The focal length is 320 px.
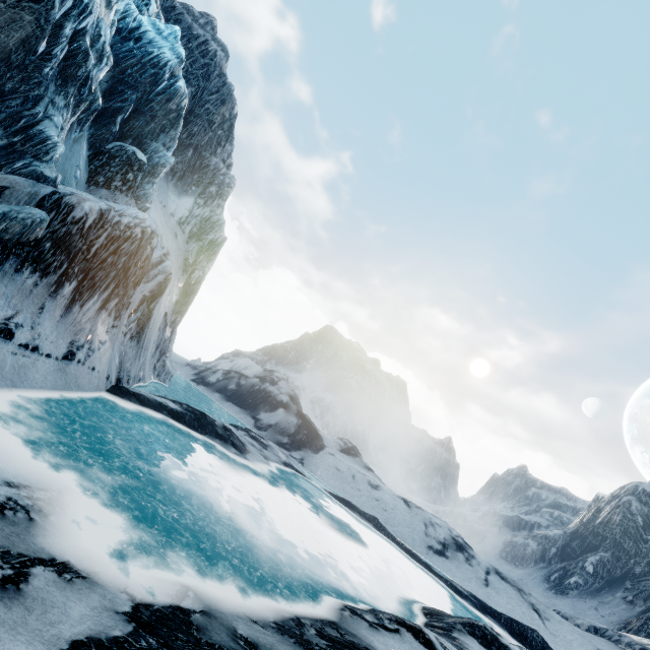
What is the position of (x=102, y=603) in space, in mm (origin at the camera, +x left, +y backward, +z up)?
(2686, -3916, -3359)

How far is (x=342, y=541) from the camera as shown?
581 inches

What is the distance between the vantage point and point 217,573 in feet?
21.5

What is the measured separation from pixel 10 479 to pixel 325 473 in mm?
27102

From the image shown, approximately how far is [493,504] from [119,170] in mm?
89976

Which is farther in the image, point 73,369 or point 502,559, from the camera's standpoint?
point 502,559

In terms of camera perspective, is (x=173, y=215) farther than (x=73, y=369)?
Yes

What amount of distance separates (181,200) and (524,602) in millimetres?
38831

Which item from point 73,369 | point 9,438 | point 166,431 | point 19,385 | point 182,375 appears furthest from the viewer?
point 182,375

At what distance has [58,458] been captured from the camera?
21.9ft

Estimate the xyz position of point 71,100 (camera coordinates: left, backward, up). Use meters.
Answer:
(7.48, -9.59, 6.64)

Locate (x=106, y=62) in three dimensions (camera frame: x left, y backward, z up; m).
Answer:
(6.91, -10.27, 8.29)

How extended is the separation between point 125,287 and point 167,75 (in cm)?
858

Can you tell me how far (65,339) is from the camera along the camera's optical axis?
9992 millimetres

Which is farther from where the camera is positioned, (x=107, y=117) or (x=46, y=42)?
(x=107, y=117)

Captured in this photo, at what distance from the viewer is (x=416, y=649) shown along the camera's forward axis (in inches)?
300

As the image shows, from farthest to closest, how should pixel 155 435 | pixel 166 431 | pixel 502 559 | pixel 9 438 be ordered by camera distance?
pixel 502 559
pixel 166 431
pixel 155 435
pixel 9 438

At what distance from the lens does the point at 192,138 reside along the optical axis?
24.2m

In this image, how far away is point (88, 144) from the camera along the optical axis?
11328 mm

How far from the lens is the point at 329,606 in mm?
7758

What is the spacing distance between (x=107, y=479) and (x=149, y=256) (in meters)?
8.54

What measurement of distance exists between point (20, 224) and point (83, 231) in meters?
1.72

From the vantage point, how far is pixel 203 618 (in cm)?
462
